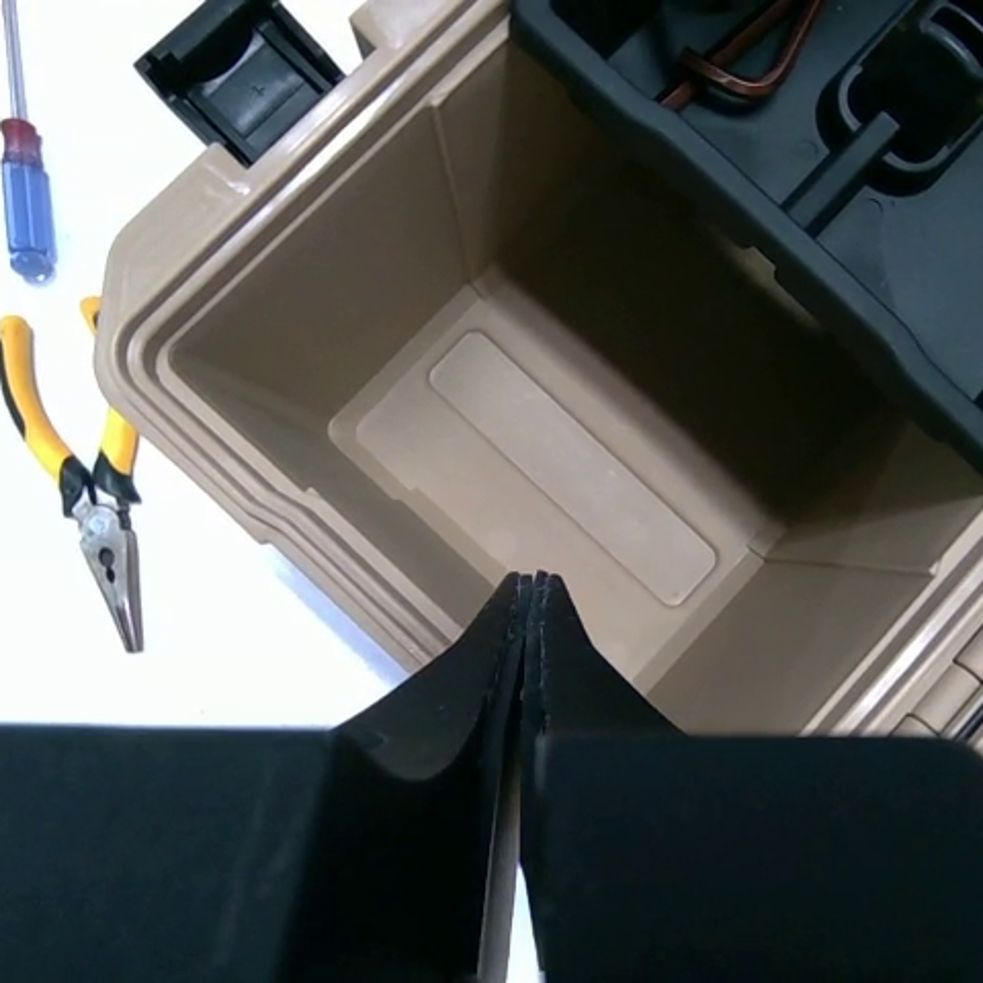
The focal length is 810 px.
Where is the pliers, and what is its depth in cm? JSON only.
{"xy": [109, 547], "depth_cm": 37.0}
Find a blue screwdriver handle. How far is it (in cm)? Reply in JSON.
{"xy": [27, 199], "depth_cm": 37.5}
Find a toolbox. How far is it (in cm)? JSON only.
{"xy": [441, 347], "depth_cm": 38.7}
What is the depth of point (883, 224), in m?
0.27
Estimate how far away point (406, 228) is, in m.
0.28
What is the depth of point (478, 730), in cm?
7.9
